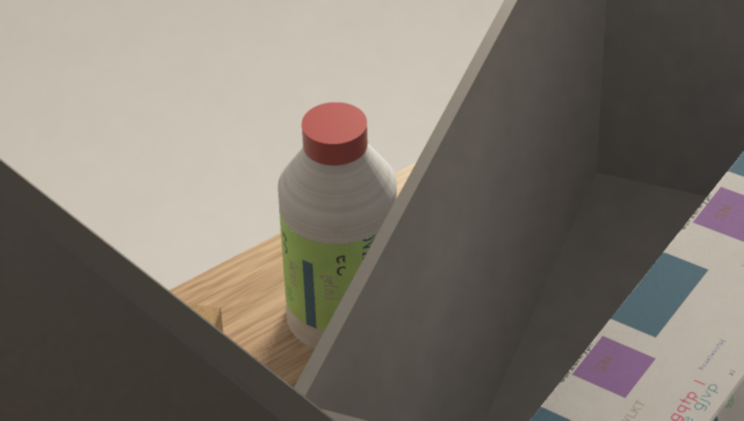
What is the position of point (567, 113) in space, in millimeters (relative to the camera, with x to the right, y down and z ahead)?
(93, -46, 1058)

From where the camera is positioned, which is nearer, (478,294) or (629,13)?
(478,294)

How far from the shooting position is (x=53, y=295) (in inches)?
20.20

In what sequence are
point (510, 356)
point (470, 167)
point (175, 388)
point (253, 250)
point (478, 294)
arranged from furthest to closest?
point (253, 250) → point (510, 356) → point (478, 294) → point (470, 167) → point (175, 388)

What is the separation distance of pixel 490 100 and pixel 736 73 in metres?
0.225

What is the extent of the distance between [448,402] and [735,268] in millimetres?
158

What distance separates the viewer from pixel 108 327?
498 mm

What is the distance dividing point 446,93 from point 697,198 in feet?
3.474

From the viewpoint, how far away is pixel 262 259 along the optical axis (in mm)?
1124

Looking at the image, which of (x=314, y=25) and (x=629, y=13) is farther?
(x=314, y=25)

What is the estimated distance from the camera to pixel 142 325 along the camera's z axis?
1.586 feet

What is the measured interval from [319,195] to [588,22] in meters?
0.158

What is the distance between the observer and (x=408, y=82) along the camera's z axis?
2208 millimetres

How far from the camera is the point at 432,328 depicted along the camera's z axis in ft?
2.946

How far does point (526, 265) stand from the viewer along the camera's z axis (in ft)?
3.432

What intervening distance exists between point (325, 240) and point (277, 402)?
22.33 inches

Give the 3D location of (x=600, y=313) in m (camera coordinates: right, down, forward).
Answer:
(0.112, 0.050, 1.084)

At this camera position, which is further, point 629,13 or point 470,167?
point 629,13

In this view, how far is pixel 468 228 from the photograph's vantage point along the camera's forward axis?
3.015ft

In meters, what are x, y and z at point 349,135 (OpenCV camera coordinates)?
(-0.010, -0.034, 1.004)

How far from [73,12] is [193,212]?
1.138 feet

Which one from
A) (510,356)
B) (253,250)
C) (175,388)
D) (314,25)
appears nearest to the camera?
(175,388)

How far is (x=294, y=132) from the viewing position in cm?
215.5
